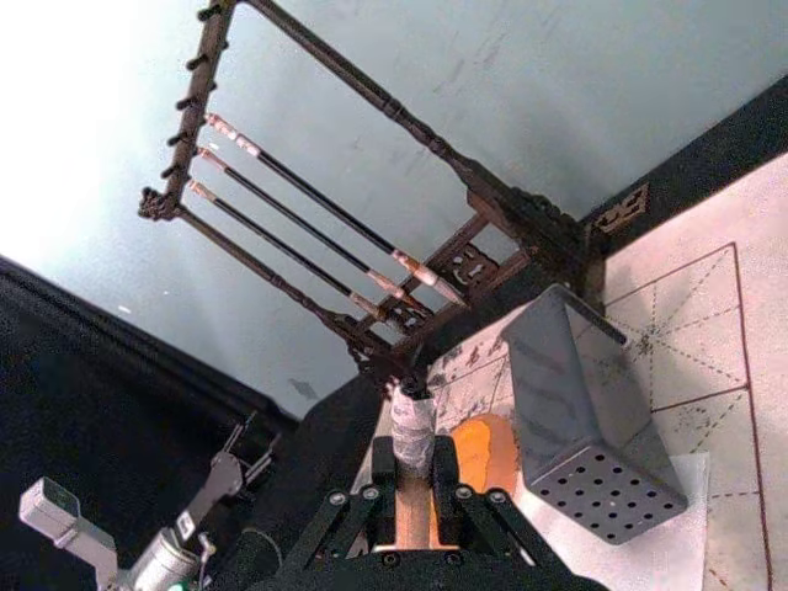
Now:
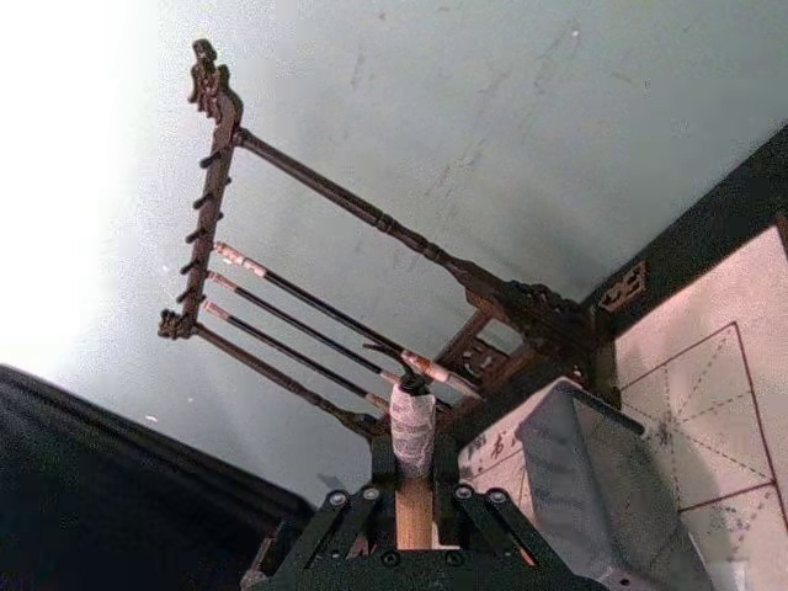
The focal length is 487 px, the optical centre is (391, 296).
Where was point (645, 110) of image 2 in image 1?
[682, 16]
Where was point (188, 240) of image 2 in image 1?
[178, 107]
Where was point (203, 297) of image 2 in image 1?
[189, 176]
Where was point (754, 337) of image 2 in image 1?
[751, 257]
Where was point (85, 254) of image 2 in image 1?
[58, 123]
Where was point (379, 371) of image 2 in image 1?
[367, 269]
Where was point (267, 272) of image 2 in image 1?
[261, 152]
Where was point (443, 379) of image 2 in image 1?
[431, 283]
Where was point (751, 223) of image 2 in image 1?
[765, 149]
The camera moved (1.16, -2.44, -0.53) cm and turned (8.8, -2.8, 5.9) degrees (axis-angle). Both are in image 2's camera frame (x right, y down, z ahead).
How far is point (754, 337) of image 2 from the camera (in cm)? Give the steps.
In image 1: (751, 257)
Lens distortion: small
With the camera's turn undone = (751, 257) rotated by (-8.8, 2.8, -5.9) degrees = (784, 292)
Shift in y = 292 - 337 = -45 px
Pixels from centre = 292 - 296 = -4 px
Depth = (focal length * move down - pixels from centre * move ahead) / shift = (487 * (-2.44) - (-4) * (-0.53)) / (-45) = (-1188.28 - 2.12) / (-45) = -1190.4 / (-45) = 26.5 cm
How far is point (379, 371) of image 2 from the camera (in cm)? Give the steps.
In image 1: (367, 269)
Lens distortion: small
With the camera's turn undone = (367, 269) rotated by (-8.8, 2.8, -5.9) degrees = (392, 345)
Shift in y = 345 - 371 = -26 px
Pixels from centre = 345 - 296 = 49 px
Depth = (focal length * move down - pixels from centre * move ahead) / shift = (487 * (-2.44) - 49 * (-0.53)) / (-26) = (-1188.28 - (-25.97)) / (-26) = -1162.31 / (-26) = 44.7 cm
